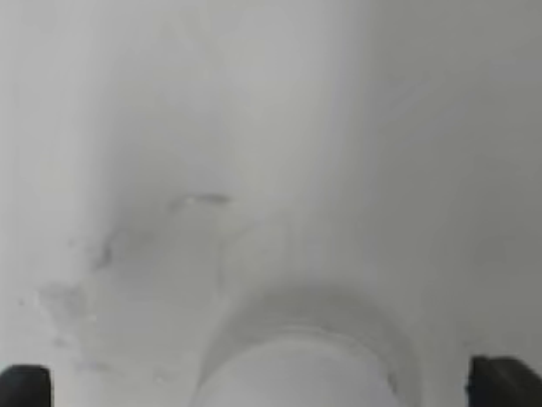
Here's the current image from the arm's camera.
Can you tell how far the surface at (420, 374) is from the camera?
0.146m
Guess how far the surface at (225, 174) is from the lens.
0.149m
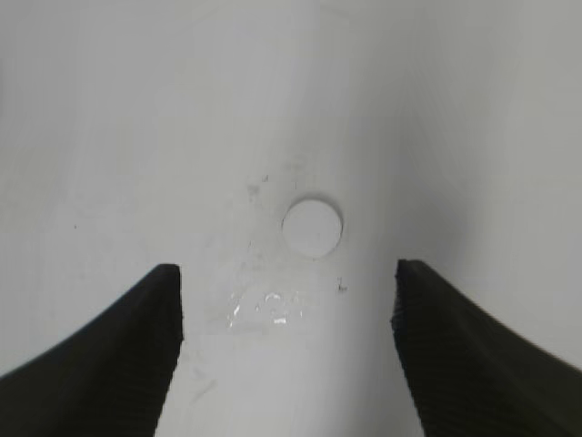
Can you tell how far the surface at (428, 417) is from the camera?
0.099m
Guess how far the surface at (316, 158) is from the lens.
0.306m
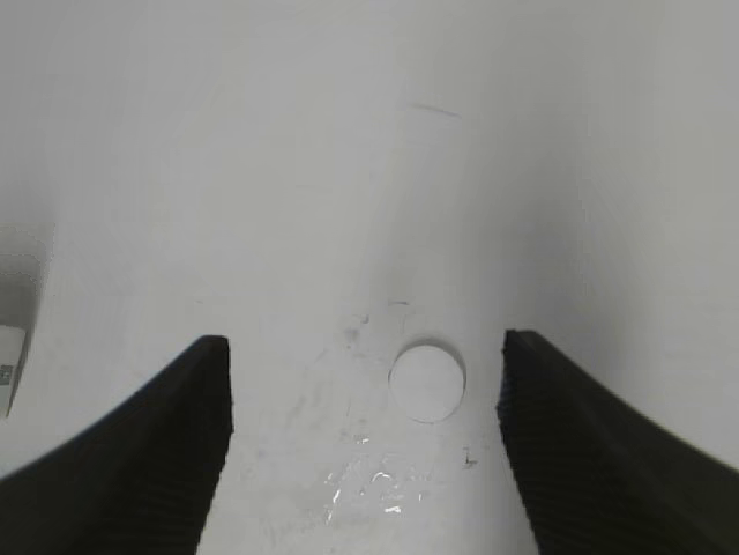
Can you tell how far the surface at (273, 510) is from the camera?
0.300m
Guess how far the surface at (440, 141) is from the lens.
0.326m
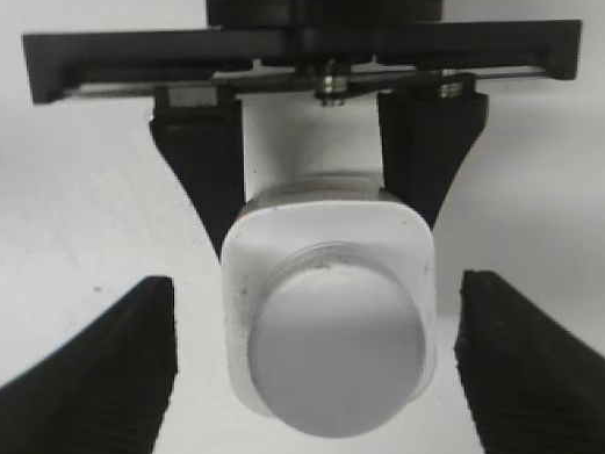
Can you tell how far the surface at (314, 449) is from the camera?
0.258m
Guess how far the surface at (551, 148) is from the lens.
0.244m
